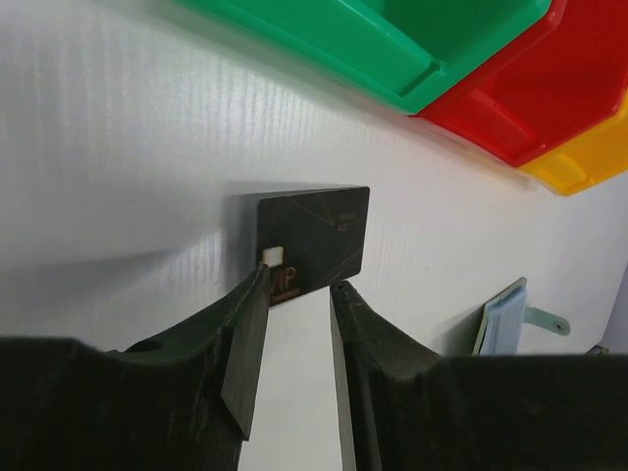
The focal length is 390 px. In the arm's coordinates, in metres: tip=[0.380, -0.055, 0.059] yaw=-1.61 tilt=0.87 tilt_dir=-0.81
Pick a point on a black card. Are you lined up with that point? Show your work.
Black card: at (312, 238)
Going straight down, the gripper lands at: (250, 262)
Gap right in the picture ≈ 0.035 m
Gap up in the picture ≈ 0.005 m
Picture right, in the arm's axes = (cos(yaw), sin(yaw)) = (cos(-1.61), sin(-1.61)) = (-0.039, -0.999)
Picture up, in the arm's axes = (-sin(yaw), cos(yaw)) = (0.999, -0.039)
Move = gap right × picture right + gap up × picture up = 0.035 × (-0.039, -0.999) + 0.005 × (0.999, -0.039) = (0.004, -0.035) m
New position = tip + move = (0.380, -0.055) + (0.004, -0.035) = (0.384, -0.090) m
Length of the move = √(0.004² + (-0.035)²) = 0.035 m
Lined up (within 0.02 m)? 0.035 ≥ 0.02, so no
